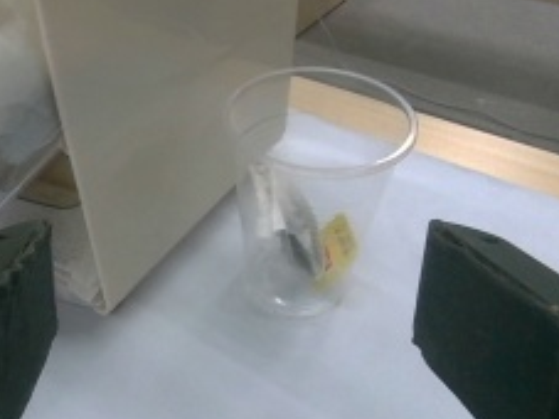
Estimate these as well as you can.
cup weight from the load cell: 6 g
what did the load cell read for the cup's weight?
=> The load cell read 6 g for the cup.
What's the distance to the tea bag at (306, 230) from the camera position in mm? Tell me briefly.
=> Estimated at 218 millimetres.
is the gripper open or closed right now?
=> open
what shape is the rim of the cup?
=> round
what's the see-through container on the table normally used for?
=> holding drinks
